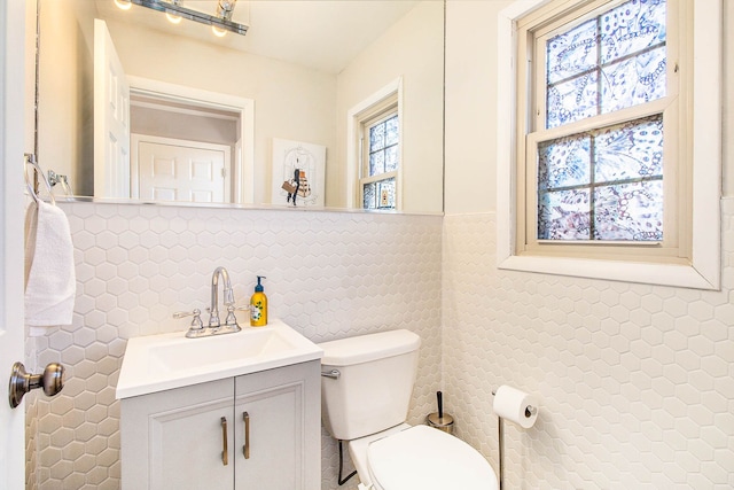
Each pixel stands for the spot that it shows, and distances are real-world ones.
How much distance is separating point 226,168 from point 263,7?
29.8 inches

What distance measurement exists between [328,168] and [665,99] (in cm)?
126

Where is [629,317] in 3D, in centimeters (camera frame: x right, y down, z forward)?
(84, 23, 116)

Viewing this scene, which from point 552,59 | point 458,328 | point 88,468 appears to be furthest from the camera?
point 458,328

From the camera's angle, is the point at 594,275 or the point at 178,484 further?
the point at 594,275

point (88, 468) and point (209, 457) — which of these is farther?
point (88, 468)

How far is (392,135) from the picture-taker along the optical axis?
6.15 feet

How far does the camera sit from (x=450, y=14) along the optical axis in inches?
72.1

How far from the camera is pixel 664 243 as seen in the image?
3.70 ft

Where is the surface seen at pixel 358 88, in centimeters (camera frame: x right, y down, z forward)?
(-4, -77, 179)

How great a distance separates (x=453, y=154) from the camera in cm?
181

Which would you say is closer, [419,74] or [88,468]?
[88,468]

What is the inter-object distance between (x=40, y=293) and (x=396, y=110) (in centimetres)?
159

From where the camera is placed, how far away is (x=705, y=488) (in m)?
1.00

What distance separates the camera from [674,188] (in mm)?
1103

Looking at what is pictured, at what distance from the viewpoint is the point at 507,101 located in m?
1.51

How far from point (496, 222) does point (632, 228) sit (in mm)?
492

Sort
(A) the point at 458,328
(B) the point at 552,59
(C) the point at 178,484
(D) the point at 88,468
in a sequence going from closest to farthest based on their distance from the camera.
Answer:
1. (C) the point at 178,484
2. (D) the point at 88,468
3. (B) the point at 552,59
4. (A) the point at 458,328

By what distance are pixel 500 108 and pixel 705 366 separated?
112 cm

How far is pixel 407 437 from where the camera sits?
54.7 inches

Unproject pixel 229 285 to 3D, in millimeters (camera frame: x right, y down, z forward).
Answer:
(-483, 141, 1276)

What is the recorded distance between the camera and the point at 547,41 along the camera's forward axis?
1473 millimetres

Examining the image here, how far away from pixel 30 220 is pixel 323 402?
107 centimetres
